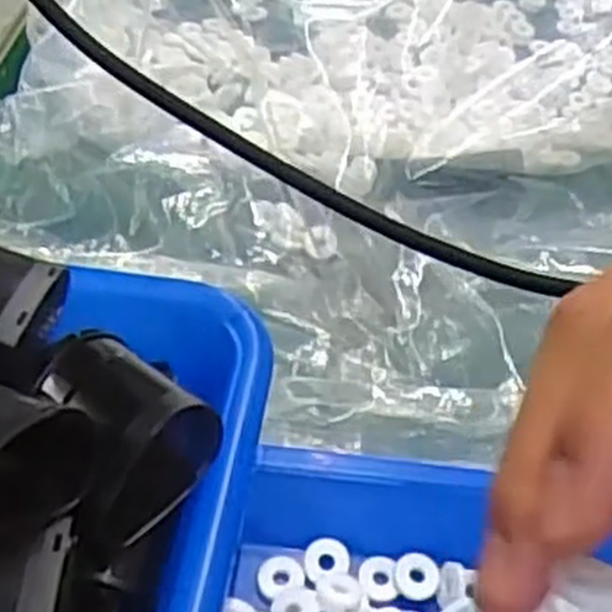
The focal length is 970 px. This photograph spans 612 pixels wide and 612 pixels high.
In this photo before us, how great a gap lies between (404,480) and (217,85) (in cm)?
23.5

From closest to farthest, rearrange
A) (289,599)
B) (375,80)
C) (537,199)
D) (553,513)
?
(553,513) < (289,599) < (537,199) < (375,80)

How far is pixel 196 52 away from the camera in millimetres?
453

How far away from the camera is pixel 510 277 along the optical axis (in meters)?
0.264

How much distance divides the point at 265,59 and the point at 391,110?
0.220 ft

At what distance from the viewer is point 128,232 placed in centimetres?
37.7

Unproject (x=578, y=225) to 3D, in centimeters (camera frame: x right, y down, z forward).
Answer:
(11.2, -3.3, 39.2)

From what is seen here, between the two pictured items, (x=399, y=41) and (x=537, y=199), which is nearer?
(x=537, y=199)

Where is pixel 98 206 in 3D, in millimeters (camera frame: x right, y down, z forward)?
(-79, -38, 374)

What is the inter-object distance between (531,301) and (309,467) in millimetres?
130

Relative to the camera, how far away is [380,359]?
0.333 metres

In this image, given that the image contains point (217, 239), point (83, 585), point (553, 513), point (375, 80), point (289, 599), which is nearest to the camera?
point (553, 513)

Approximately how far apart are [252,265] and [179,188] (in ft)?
0.135

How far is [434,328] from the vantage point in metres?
0.355

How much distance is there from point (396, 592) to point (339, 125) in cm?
22.8

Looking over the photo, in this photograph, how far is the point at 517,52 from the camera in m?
0.505

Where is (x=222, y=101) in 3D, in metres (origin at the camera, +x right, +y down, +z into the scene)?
(-0.037, -0.092, 0.437)

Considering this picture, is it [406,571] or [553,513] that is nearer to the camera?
[553,513]

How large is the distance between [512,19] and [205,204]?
0.829 ft

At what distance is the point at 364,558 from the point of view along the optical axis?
29.1 cm

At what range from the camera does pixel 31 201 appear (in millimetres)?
371

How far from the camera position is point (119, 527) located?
0.223 metres

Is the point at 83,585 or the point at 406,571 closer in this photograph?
the point at 83,585
